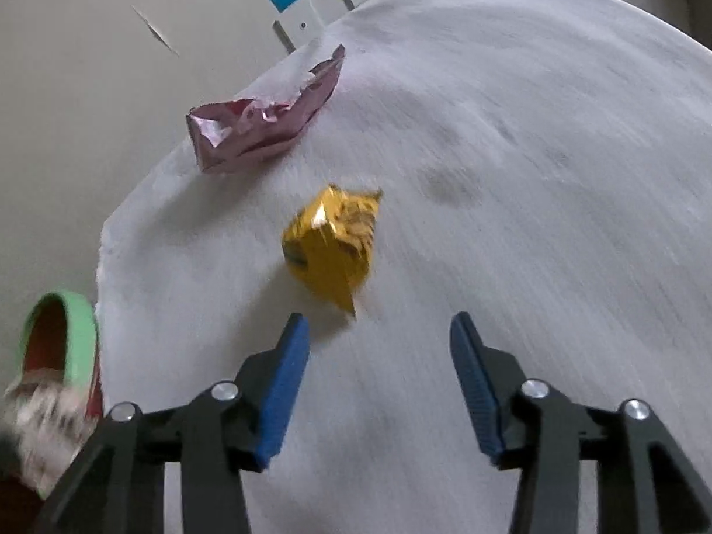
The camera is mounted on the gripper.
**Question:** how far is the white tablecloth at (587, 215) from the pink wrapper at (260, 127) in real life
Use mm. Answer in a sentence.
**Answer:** The real-world distance between the pink wrapper at (260, 127) and the white tablecloth at (587, 215) is approximately 194 millimeters.

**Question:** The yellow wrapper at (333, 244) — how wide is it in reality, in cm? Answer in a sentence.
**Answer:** Width-wise, the yellow wrapper at (333, 244) comes in at 4.1 centimeters.

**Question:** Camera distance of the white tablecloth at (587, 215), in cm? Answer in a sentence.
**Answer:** Along the camera's viewing axis, the white tablecloth at (587, 215) is 14.6 centimeters out.

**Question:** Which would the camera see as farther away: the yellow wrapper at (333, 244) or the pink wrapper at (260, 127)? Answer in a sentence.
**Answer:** Comparing the pink wrapper at (260, 127) and the yellow wrapper at (333, 244), the more distant object is the pink wrapper.

